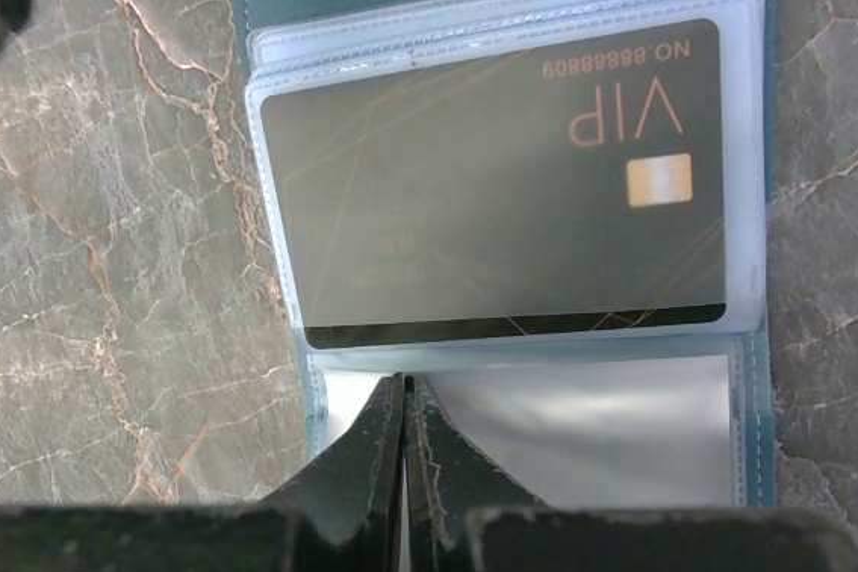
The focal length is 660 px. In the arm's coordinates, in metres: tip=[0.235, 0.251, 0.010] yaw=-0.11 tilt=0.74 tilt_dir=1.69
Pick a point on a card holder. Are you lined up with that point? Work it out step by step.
Card holder: pixel (506, 100)
Spot straight below the gripper: (409, 382)
Error right in the picture ≈ 0.024 m
Error up in the picture ≈ 0.060 m
Picture right, in the arm's axes = (cos(yaw), sin(yaw)) = (cos(-0.11), sin(-0.11)) = (0.994, -0.110)
Picture up, in the arm's axes = (-sin(yaw), cos(yaw)) = (0.110, 0.994)
Move = error right · picture right + error up · picture up = 0.024 · (0.994, -0.110) + 0.060 · (0.110, 0.994) = (0.030, 0.057) m
Target = tip + move = (0.235, 0.251) + (0.030, 0.057) = (0.265, 0.308) m
Distance to move = √(0.030² + 0.057²) = 0.064 m
Lined up (within 0.02 m)? 0.064 ≥ 0.02, so no
